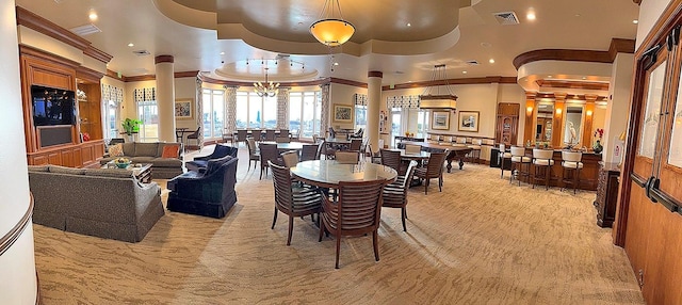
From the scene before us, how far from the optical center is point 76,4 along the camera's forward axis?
203 inches

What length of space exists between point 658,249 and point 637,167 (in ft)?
4.37

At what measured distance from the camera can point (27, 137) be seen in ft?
19.0

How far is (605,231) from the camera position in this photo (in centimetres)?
477

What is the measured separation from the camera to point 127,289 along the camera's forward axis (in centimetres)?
285

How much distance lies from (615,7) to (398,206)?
4025mm

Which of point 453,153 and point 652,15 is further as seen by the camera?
point 453,153

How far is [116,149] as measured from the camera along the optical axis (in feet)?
24.8

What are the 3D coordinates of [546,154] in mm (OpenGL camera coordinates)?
(4591, -36, -7402)

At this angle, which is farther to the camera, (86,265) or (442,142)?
(442,142)

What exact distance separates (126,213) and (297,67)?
9227 mm

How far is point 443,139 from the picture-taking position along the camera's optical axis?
506 inches

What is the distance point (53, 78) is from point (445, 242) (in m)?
7.83

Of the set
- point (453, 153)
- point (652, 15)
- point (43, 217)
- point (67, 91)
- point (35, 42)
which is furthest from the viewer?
point (453, 153)

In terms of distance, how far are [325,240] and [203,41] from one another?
560 centimetres

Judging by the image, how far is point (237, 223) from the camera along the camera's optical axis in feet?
14.9

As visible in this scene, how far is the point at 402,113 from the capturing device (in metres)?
14.9

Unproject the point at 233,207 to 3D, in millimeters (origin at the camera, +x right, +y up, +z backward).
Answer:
(-1710, -876, -5281)

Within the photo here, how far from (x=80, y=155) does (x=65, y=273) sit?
580cm

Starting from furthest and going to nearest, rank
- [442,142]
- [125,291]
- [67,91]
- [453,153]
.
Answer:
[442,142], [453,153], [67,91], [125,291]

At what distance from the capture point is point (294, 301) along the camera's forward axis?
274 cm

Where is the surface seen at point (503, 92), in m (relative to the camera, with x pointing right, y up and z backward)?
(5.59, 2.07, -11.38)

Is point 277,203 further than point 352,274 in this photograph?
Yes
